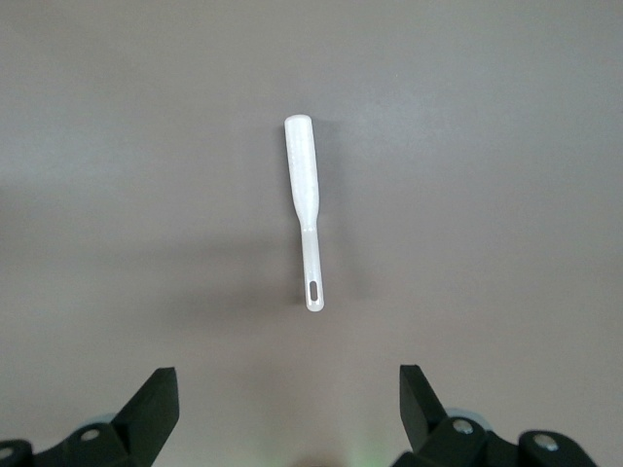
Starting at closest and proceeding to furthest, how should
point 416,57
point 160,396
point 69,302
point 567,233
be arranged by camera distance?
point 160,396 < point 416,57 < point 567,233 < point 69,302

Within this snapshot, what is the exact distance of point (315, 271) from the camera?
0.546 metres

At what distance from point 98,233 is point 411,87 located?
21.43 inches

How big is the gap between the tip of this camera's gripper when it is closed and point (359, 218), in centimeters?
44.4

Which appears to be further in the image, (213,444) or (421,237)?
(213,444)

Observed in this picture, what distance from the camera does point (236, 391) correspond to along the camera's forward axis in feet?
2.137

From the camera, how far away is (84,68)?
1.866ft

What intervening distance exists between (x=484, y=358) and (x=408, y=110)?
1.383 ft

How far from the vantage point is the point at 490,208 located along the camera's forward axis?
58.1cm

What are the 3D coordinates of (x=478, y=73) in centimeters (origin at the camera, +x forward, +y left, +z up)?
(54.8, -24.1, 23.7)

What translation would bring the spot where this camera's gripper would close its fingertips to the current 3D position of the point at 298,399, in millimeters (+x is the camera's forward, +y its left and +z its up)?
(486, 16, -225)

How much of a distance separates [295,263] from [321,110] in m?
0.240

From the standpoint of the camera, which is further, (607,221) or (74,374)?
(74,374)

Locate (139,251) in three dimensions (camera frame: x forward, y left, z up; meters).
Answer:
(0.615, 0.286, -0.027)

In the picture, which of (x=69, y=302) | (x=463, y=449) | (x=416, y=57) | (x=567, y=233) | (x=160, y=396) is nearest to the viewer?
(x=463, y=449)

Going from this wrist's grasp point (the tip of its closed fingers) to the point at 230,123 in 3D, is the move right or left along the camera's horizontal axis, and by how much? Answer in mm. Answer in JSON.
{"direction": "left", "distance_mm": 117}

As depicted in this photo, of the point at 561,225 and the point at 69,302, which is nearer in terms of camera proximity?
the point at 561,225

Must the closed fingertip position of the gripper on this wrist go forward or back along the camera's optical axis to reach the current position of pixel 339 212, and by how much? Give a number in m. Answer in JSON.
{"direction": "forward", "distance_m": 0.428}

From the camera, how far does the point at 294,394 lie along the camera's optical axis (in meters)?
0.648

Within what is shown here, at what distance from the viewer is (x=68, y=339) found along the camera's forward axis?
2.124ft

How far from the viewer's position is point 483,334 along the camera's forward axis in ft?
2.020

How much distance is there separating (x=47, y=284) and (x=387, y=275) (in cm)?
57.1

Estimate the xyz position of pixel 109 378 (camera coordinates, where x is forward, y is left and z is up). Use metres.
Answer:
(0.656, 0.359, -0.253)

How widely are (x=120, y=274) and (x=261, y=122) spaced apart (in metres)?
0.344

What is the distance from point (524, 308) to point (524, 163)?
0.232 meters

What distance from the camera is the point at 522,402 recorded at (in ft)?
2.078

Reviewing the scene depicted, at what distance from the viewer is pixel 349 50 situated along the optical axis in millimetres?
550
